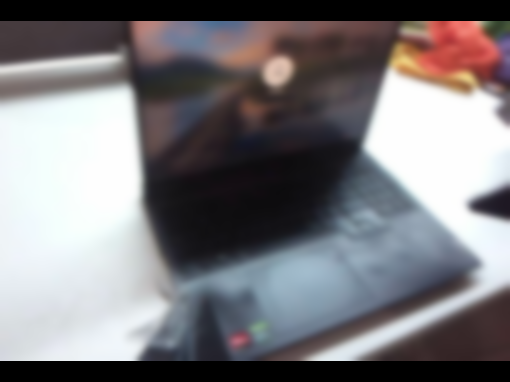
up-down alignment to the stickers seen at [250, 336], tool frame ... 0.272 metres down
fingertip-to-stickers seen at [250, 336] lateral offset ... 0.025 metres right
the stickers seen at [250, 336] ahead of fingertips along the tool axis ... 0.192 metres
